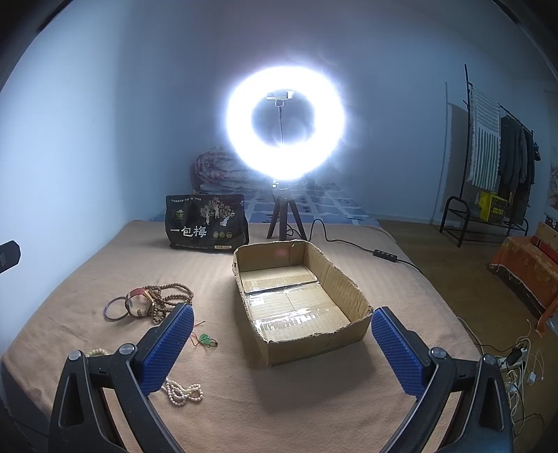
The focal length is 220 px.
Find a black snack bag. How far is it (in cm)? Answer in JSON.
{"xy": [208, 223], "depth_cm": 54.8}
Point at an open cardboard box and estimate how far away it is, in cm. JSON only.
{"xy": [349, 289], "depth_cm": 34.7}
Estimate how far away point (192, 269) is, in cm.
47.6
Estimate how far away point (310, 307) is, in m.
0.371
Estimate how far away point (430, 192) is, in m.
1.729
